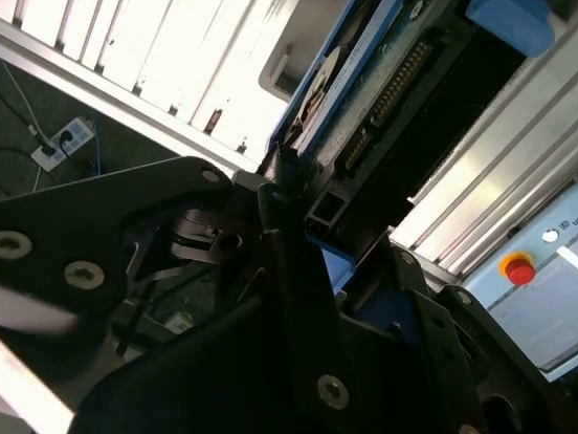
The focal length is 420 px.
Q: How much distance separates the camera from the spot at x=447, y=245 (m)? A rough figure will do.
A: Maybe 0.51 metres.
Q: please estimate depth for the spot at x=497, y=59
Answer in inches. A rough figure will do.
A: Estimated at 4 inches.
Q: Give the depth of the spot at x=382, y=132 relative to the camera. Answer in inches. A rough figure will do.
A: 4 inches.
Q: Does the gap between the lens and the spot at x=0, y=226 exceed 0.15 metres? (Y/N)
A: N
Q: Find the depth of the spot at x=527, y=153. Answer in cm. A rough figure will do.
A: 44 centimetres from the camera.
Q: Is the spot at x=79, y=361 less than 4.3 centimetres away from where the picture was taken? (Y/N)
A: N
